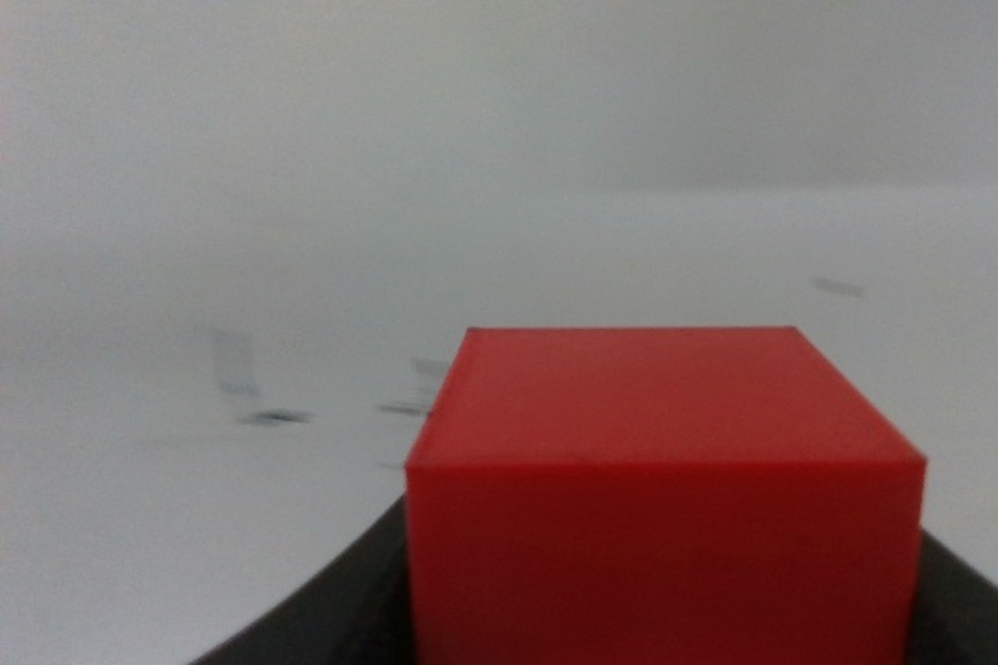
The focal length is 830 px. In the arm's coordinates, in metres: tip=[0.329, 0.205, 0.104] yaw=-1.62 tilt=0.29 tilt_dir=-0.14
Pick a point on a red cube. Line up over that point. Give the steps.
Red cube: at (664, 488)
Where the gripper would land: (630, 562)
Gap right in the image ≈ 0.001 m
Gap up in the image ≈ 0.019 m
Image right, in the arm's axes = (cos(yaw), sin(yaw)) = (cos(-1.62), sin(-1.62)) = (-0.049, -0.999)
Image up, in the arm's axes = (-sin(yaw), cos(yaw)) = (0.999, -0.049)
Move = gap right × image right + gap up × image up = 0.001 × (-0.049, -0.999) + 0.019 × (0.999, -0.049) = (0.019, -0.002) m
Goal = tip + move = (0.329, 0.205) + (0.019, -0.002) = (0.348, 0.203) m
Length of the move = √(0.019² + (-0.002)²) = 0.019 m
Lined up already (within 0.02 m)? 0.019 < 0.02, so yes
